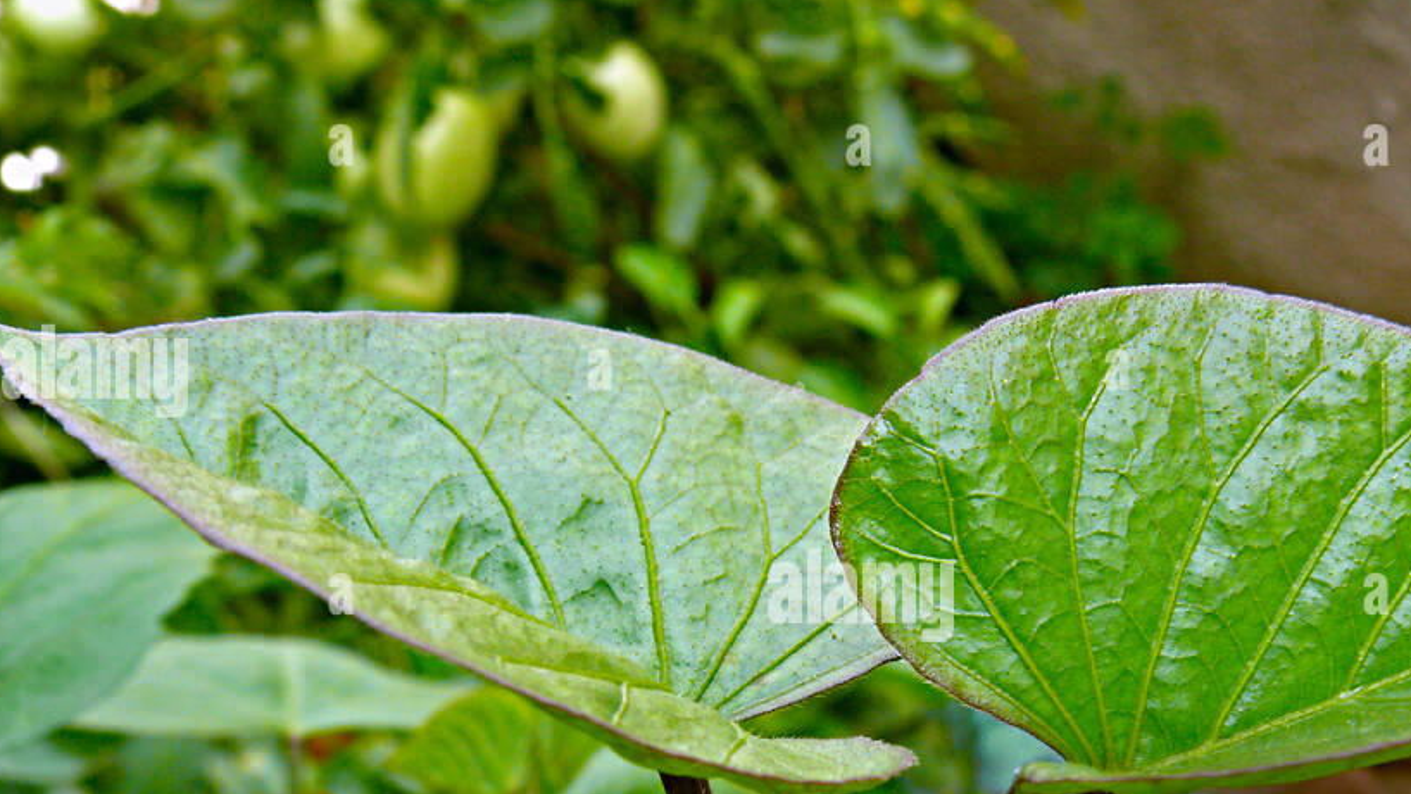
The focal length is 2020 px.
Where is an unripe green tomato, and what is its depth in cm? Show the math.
Pixel: (440, 161)
Edges: (397, 218), (485, 99)
Size in pixels = sqrt((485 - 397)**2 + (218 - 99)**2) = 148 px
Real size ~ 4.9 cm
Distance = focal length * real size / size in pixels = 2020 * 4.9 / 148 = 66.9 cm
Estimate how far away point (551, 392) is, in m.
0.175
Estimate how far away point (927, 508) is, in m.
0.150
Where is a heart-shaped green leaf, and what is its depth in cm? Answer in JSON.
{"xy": [511, 510], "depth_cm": 16.9}
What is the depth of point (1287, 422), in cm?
15.8
